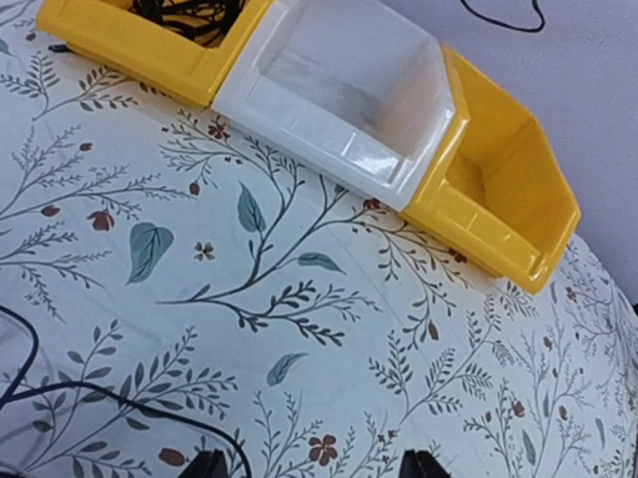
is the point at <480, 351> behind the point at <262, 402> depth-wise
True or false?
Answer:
true
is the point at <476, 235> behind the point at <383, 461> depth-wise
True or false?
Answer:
true
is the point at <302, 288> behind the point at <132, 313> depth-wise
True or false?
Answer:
true
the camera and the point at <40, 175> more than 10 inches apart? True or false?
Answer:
false
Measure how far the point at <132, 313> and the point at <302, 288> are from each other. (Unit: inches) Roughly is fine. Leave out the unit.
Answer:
3
